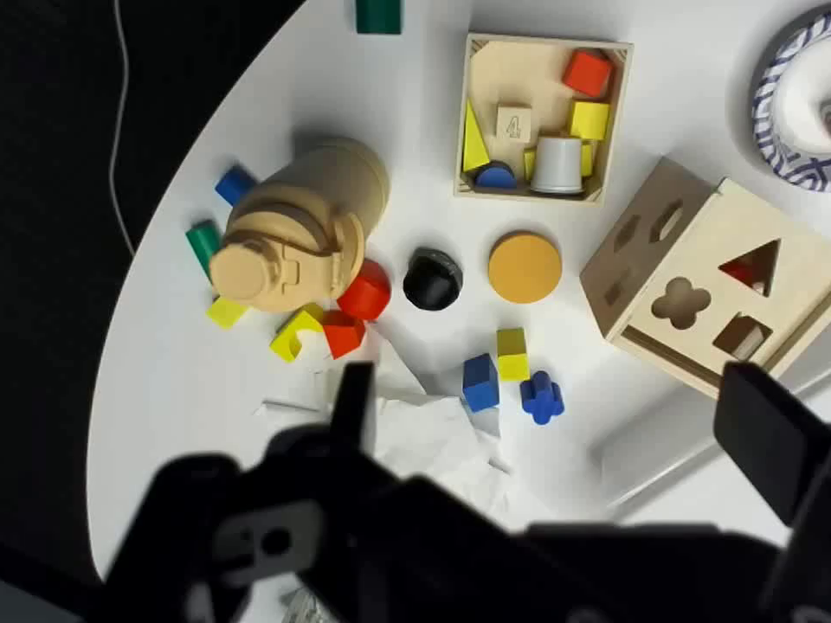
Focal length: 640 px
I'm wondering whether the small white cup at (556, 178) is less wide than 0.07 metres.
A: Yes
B: No
A
What's the distance from my viewpoint to the patterned plate?
A: 0.55 metres
B: 0.14 metres
C: 0.28 metres
D: 0.07 metres
A
